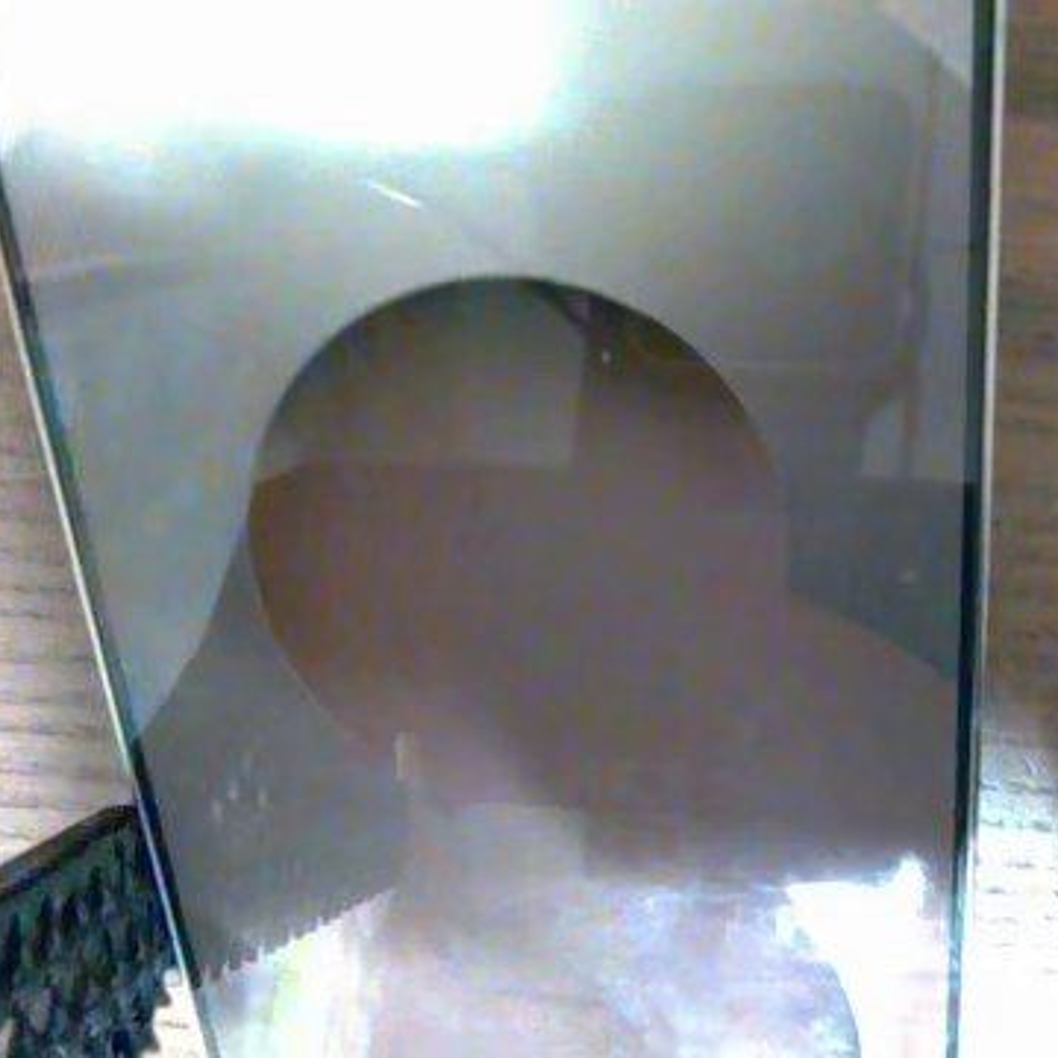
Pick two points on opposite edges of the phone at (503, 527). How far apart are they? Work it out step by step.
Real span: about 8.5 cm
Edge pixels: (66, 527), (985, 527)
Span in pixels = 985 - 66 = 919 px
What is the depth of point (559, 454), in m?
0.085
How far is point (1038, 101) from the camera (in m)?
0.078
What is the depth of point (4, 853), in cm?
10.0
